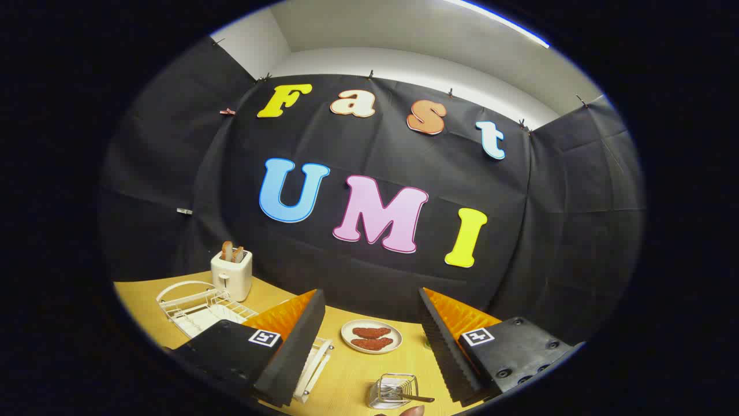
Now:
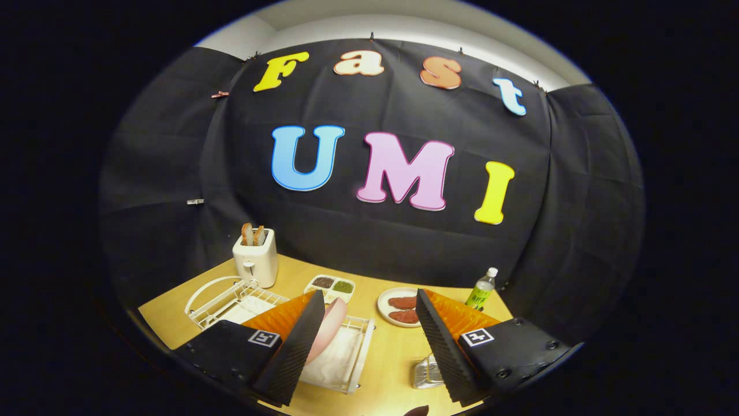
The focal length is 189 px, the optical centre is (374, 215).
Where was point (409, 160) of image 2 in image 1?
[385, 204]
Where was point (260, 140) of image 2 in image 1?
[254, 166]
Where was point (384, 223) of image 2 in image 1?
[356, 261]
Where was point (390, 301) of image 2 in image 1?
[354, 330]
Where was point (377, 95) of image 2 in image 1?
[364, 137]
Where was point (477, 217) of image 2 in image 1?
[447, 260]
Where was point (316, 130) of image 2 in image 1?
[304, 167]
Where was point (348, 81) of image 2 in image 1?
[341, 120]
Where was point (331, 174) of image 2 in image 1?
[312, 210]
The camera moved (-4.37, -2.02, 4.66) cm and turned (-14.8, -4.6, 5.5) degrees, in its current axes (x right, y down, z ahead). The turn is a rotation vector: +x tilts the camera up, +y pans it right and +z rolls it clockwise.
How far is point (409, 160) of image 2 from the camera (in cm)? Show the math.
Match in image 1: (385, 204)
Lens distortion: too large to triangulate
Depth by eye ~ 69.0 cm
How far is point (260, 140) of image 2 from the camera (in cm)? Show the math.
Match in image 1: (254, 166)
Lens distortion: too large to triangulate
Depth by eye ~ 69.1 cm
